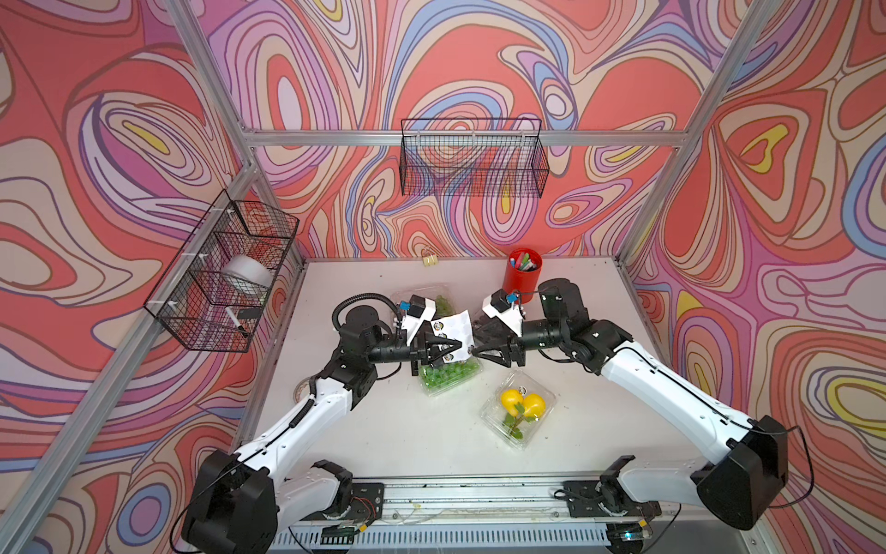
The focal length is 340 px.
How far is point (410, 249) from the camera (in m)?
1.24
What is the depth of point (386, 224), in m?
1.16
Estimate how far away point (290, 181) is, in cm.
101.8
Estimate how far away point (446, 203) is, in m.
1.10
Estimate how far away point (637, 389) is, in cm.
50.5
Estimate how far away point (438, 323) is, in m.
0.64
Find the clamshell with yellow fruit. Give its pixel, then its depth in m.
(519, 408), 0.826 m
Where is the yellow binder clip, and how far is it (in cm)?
(430, 260), 120.3 cm
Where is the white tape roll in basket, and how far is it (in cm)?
(249, 269), 75.2 cm
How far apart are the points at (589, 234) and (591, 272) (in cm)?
13.5
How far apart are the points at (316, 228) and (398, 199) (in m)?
0.31
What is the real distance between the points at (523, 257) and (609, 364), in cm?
58.1
